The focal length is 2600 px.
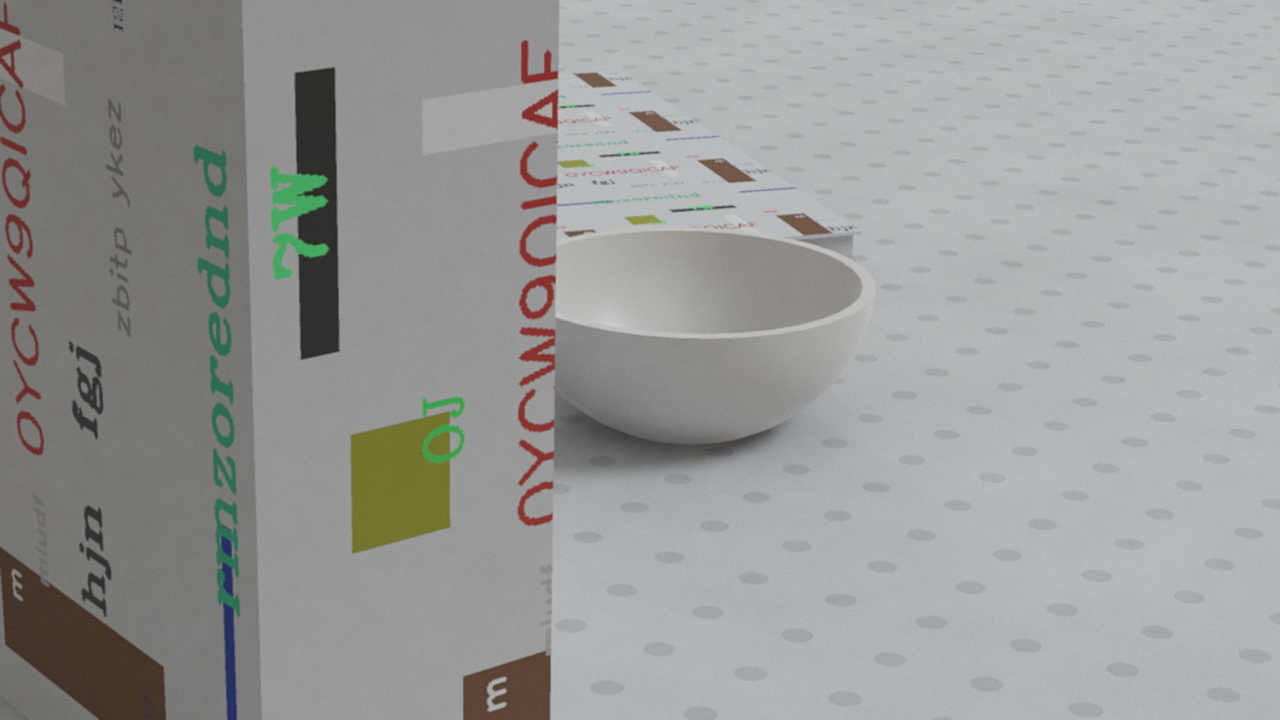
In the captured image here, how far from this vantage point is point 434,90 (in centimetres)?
37.7

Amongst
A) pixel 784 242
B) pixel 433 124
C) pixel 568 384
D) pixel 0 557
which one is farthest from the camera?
pixel 784 242

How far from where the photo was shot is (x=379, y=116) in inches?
14.66

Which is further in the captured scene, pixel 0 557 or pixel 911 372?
pixel 911 372

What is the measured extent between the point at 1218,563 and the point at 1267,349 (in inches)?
5.77

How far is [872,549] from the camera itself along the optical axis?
0.54 meters

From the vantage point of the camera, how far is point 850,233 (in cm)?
73.0

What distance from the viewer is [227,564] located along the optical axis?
0.39m

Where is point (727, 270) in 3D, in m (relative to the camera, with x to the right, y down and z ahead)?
(0.022, -0.022, 0.643)

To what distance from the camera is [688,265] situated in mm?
644

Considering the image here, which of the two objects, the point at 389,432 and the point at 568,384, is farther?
the point at 568,384

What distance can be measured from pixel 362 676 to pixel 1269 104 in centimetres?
61.6

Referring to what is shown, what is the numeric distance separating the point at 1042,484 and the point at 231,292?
0.849ft

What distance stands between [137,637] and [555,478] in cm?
17.1

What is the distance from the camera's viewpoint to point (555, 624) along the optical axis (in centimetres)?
50.4

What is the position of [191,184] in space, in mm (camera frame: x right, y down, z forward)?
(-65, -25, 374)

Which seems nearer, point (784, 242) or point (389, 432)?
point (389, 432)

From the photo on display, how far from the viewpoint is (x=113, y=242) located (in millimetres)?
398

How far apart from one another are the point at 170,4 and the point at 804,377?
0.24 m

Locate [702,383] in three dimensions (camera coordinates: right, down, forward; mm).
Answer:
(14, 5, 570)

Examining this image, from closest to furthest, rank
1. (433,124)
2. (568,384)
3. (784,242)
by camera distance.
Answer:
1. (433,124)
2. (568,384)
3. (784,242)

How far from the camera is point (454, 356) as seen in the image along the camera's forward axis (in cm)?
39.3

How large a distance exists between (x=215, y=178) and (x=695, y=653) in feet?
0.54
